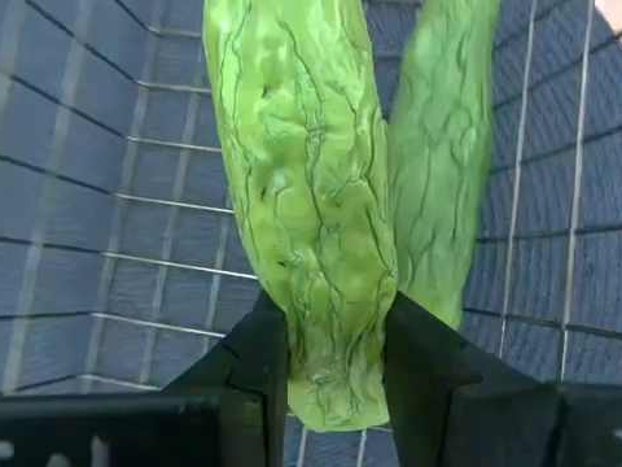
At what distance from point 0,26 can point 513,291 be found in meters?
0.282

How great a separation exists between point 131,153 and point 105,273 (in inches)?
2.31

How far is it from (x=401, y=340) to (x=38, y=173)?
197 millimetres

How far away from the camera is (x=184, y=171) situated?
0.198 meters

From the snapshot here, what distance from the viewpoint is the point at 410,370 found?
0.076m

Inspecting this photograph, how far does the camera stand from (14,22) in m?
0.206

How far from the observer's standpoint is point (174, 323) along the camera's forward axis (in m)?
0.190

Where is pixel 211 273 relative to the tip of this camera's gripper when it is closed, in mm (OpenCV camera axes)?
(-50, -2, 83)

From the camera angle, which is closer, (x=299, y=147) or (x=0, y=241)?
(x=299, y=147)

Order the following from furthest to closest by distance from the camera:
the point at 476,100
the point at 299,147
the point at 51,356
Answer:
the point at 51,356 > the point at 476,100 > the point at 299,147

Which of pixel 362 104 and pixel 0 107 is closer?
pixel 362 104

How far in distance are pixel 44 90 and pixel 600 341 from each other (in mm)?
285

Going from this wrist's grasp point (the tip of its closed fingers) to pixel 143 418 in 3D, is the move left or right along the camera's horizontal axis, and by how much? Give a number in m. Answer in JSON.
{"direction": "left", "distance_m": 0.018}

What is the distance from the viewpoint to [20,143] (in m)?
0.199

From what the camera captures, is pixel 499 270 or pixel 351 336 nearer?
pixel 351 336

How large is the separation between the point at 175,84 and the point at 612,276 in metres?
0.220

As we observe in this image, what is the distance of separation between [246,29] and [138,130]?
0.139 meters

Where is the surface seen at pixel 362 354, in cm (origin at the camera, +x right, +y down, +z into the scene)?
(1.1, 2.7, 9.4)

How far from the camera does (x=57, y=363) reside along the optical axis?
0.615 feet

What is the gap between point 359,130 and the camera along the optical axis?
0.084 metres

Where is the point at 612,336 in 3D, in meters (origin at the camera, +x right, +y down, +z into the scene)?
(0.130, 0.045, 0.187)

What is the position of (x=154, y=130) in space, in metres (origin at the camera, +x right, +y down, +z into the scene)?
(-0.076, -0.050, 0.200)

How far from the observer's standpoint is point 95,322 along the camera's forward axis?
0.622 ft

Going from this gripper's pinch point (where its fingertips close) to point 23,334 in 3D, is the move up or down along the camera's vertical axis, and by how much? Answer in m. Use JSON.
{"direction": "down", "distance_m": 0.027}

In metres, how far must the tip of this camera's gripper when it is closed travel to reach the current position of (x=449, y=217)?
0.062

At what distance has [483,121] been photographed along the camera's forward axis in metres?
0.142

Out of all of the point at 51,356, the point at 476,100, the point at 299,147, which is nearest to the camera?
the point at 299,147
